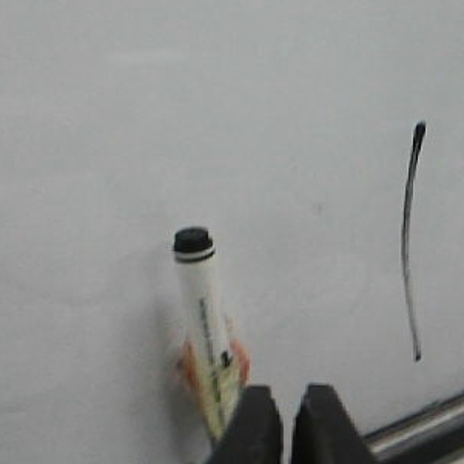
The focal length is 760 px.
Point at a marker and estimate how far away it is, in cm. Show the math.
Location: (215, 370)
Edge pixels: (188, 337), (227, 329)
Apparent size = sqrt((227 - 188)**2 + (337 - 329)**2) = 40 px
Actual size ~ 1.5 cm
Distance from the camera = focal length * actual size / apparent size = 760 * 1.5 / 40 = 28.5 cm
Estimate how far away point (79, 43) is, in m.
0.251
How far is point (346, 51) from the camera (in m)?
0.307
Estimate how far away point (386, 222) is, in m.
0.343
